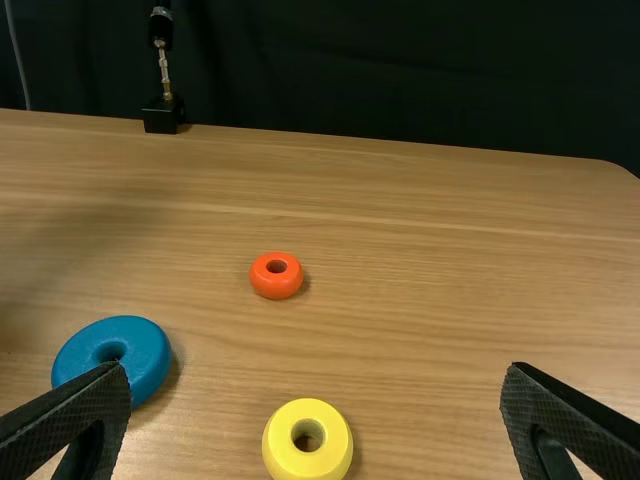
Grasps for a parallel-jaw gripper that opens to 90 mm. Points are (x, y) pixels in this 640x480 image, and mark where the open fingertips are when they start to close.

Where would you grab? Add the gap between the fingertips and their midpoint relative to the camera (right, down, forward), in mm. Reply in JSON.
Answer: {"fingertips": [[237, 281], [314, 283]], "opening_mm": 64, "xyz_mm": [-31, 34, 324]}

